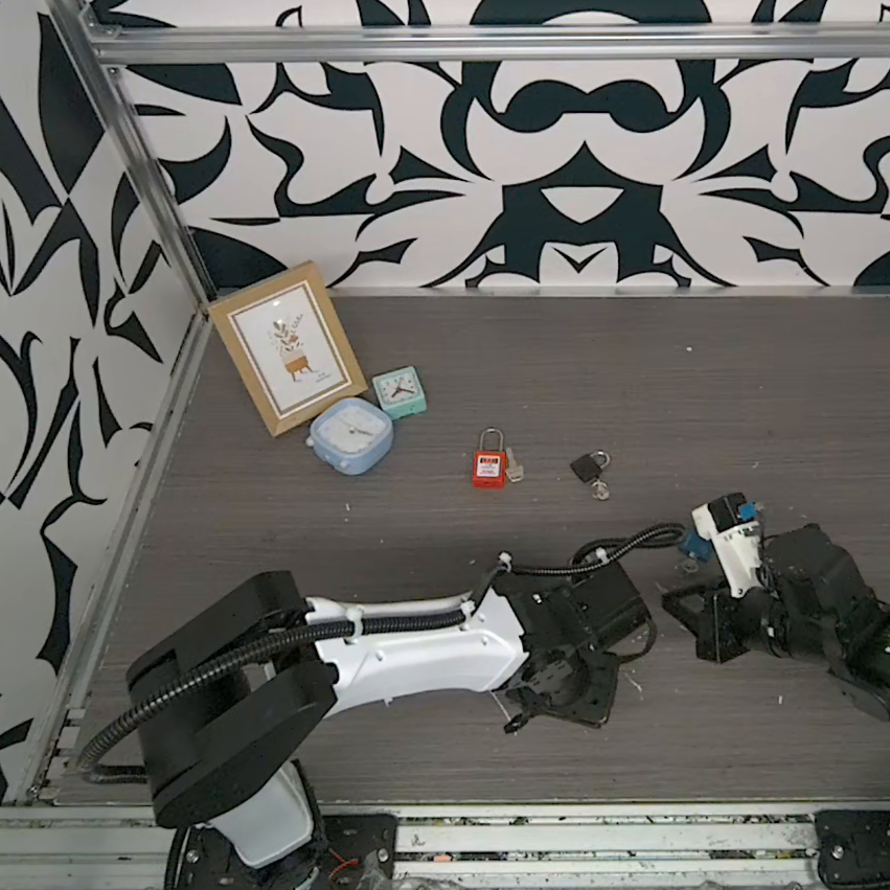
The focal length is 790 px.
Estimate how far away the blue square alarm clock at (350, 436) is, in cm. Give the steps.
Edges: (306, 436), (393, 436)
Real size: about 11.0 cm
Size in the image = 393 - 306 = 87 px
Distance from the camera = focal length * real size / size in the image = 790 * 11.0 / 87 = 99.9 cm
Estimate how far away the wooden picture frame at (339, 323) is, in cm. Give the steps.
Edges: (311, 258), (367, 388)
Real size: about 19.0 cm
Size in the image = sqrt((367 - 311)^2 + (388 - 258)^2) = 142 px
Distance from the camera = focal length * real size / size in the image = 790 * 19.0 / 142 = 105.7 cm
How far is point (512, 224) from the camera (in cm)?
118.6
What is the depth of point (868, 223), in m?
1.195
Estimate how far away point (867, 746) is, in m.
0.828
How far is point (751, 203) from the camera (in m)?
1.174
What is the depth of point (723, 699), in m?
0.856
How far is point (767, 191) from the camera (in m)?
1.157
